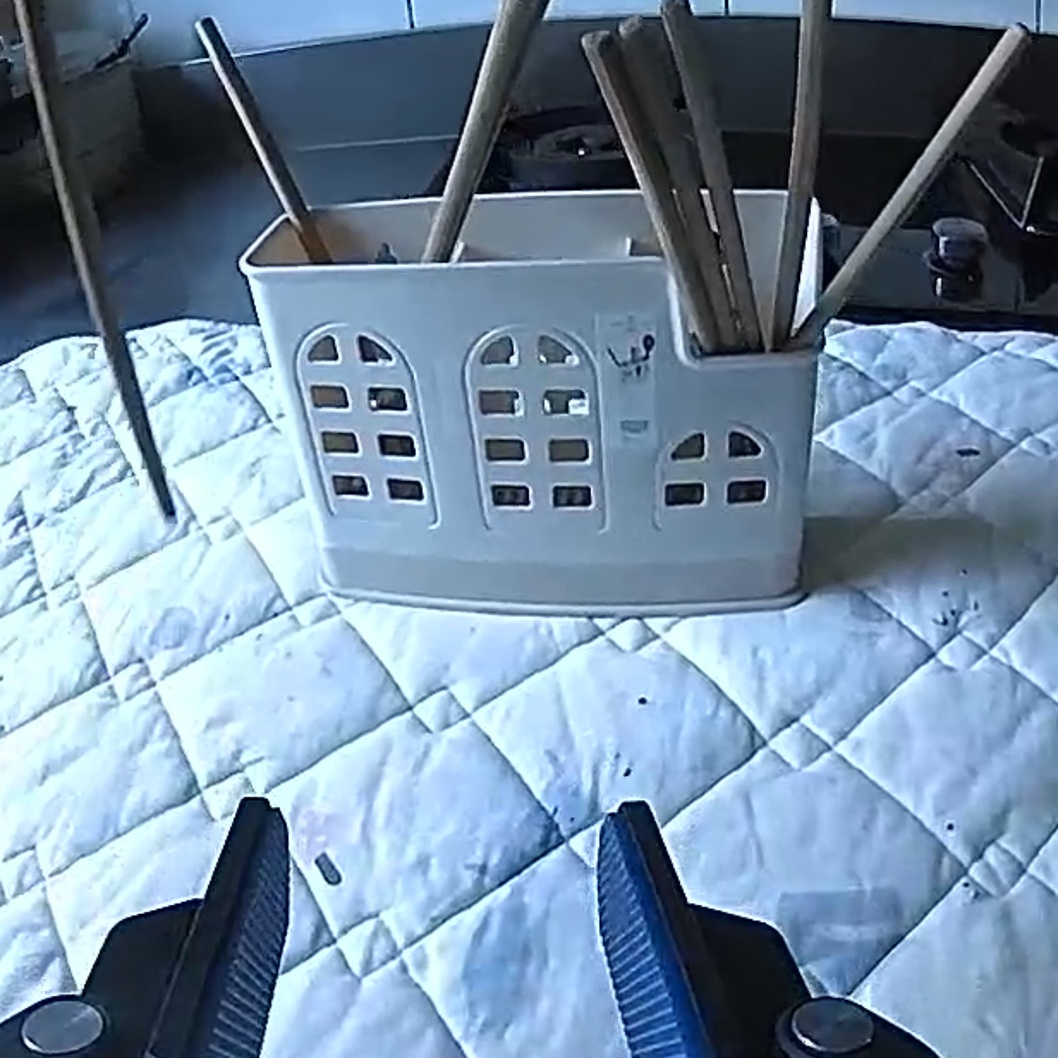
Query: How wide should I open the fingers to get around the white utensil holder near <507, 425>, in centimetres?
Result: 18.5 centimetres
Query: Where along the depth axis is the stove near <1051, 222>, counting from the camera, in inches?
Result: 26.9 inches, roughly.
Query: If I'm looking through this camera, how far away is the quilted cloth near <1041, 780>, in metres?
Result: I'd say 0.300 metres.
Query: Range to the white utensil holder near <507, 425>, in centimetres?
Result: I'd estimate 35.8 centimetres.
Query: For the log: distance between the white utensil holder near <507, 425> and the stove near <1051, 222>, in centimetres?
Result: That's roughly 59.8 centimetres.
